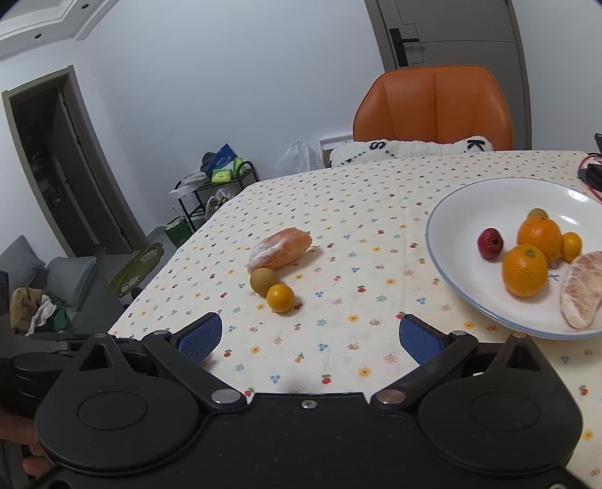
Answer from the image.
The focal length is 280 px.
gripper opening for the small yellow fruit @ x=281, y=296 (cm): 2.4
more remote of the white plate @ x=500, y=204 and the small red fruit @ x=490, y=243: white plate
